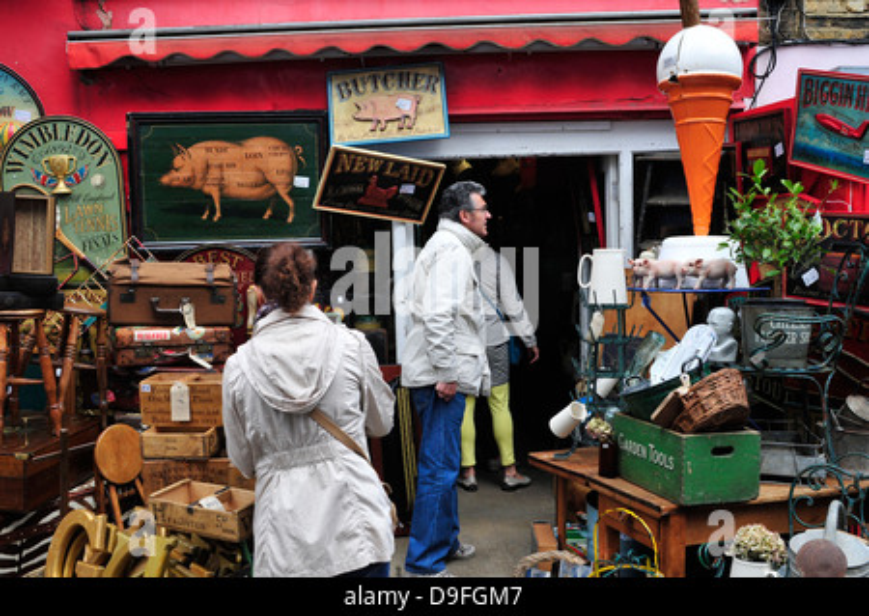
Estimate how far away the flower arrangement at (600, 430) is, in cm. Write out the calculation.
Endpoints: (584, 430), (612, 430)
Real size ≈ 13.9 cm
Apparent size = 612 − 584 = 28 px
Focal length ≈ 820 px
Distance from the camera = focal length × real size ÷ apparent size = 820 × 13.9 ÷ 28 = 407.1 cm
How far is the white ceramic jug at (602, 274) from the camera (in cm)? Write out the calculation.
Endpoints: (602, 248), (602, 306)
Real size ≈ 30.6 cm
Apparent size = 306 − 248 = 58 px
Distance from the camera = focal length × real size ÷ apparent size = 820 × 30.6 ÷ 58 = 432.6 cm
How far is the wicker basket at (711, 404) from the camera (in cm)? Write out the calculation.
Endpoints: (680, 399), (748, 399)
Real size ≈ 29.2 cm
Apparent size = 748 − 680 = 68 px
Distance from the camera = focal length × real size ÷ apparent size = 820 × 29.2 ÷ 68 = 352.1 cm
